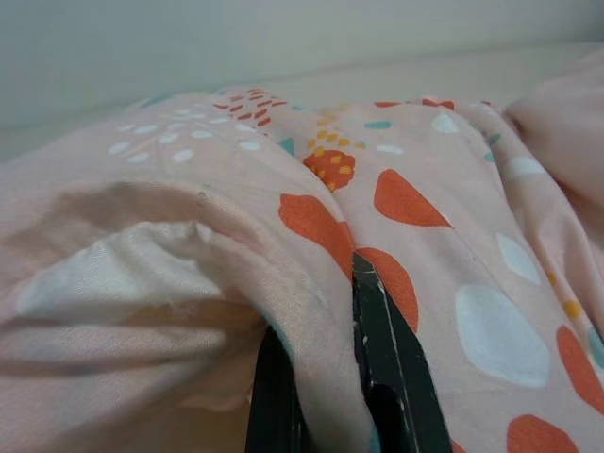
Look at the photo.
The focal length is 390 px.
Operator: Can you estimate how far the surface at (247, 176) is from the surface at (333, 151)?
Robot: 4.9 centimeters.
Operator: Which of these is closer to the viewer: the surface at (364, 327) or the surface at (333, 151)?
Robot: The surface at (364, 327).
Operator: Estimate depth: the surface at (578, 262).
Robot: 13.9 centimeters.
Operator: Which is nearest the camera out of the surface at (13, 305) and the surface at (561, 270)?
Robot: The surface at (13, 305).
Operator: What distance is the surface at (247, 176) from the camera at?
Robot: 10.7 centimeters.
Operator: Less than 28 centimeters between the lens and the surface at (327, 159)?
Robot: Yep.
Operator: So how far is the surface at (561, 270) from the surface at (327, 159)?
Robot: 9.2 centimeters.
